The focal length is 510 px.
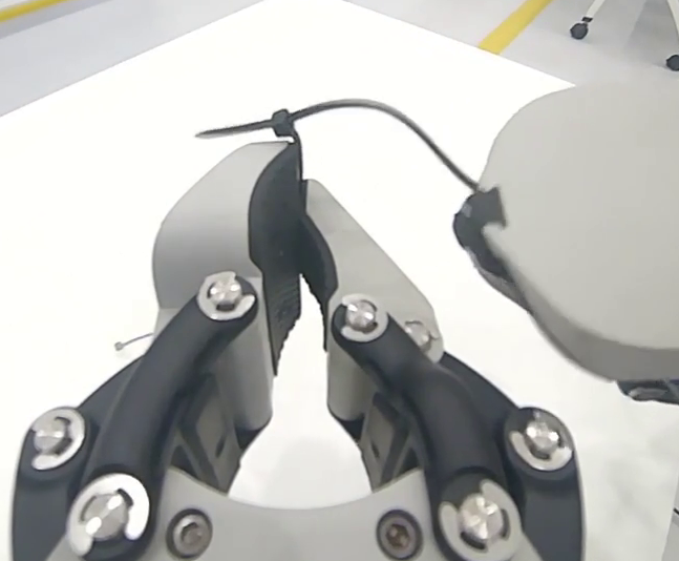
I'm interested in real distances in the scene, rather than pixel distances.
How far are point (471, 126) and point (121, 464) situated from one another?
509 millimetres

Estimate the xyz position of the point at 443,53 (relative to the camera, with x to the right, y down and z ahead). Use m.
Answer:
(0.134, -0.287, 0.610)

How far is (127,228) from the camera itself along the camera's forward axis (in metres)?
0.375

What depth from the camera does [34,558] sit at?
7.1cm

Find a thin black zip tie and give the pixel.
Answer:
(282, 122)

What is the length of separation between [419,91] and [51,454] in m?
0.544

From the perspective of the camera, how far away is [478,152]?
19.21 inches

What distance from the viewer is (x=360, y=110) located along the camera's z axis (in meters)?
0.511

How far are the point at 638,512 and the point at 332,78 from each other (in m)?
0.459

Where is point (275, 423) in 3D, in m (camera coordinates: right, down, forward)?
(-0.037, 0.082, 0.307)

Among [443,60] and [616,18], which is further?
[616,18]

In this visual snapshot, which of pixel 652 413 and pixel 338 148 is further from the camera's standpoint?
pixel 338 148

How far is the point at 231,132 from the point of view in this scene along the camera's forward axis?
0.460 meters

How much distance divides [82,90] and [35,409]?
0.335 m

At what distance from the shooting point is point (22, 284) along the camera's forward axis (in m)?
0.332

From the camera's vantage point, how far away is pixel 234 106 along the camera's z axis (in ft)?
1.602

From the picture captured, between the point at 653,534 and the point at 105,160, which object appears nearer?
the point at 653,534

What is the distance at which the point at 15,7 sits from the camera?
1766 millimetres
